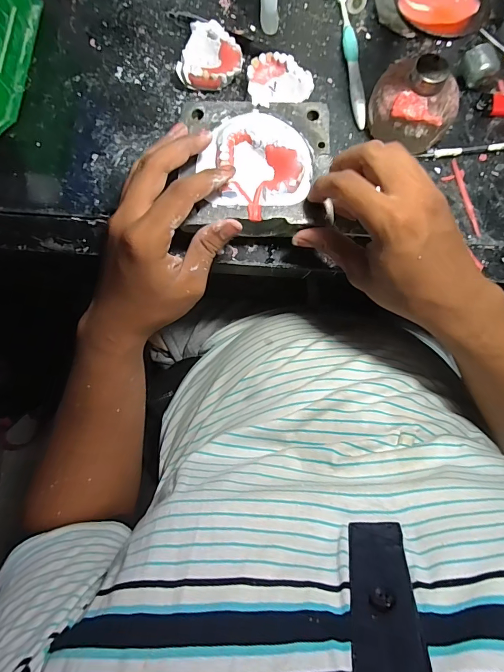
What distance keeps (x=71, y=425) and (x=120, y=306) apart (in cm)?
12.6

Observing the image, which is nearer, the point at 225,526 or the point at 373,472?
the point at 225,526

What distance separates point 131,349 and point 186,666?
0.648 feet

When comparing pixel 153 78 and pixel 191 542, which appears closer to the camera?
pixel 191 542

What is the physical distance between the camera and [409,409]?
30.6 centimetres

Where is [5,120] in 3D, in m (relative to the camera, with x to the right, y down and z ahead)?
(-0.227, -0.201, 0.341)

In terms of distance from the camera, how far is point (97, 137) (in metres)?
0.349

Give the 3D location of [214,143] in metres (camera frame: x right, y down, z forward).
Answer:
(-0.032, -0.165, 0.304)

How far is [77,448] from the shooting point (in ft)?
1.130

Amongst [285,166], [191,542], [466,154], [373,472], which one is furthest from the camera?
[466,154]

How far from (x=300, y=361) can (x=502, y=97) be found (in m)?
0.328

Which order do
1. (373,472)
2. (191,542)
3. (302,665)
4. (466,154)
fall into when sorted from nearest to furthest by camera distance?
(302,665) → (191,542) → (373,472) → (466,154)

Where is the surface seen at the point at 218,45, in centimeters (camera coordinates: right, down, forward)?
(-3.2, -28.3, 33.8)

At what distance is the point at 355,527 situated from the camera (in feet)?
0.759

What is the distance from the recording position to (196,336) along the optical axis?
484 mm

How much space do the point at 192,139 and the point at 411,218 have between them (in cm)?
16.8

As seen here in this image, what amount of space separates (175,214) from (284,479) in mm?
201

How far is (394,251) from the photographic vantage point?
9.16 inches

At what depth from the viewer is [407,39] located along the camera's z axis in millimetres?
348

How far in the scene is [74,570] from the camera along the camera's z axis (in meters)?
0.308

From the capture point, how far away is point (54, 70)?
14.13 inches

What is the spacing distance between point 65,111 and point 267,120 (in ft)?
0.663
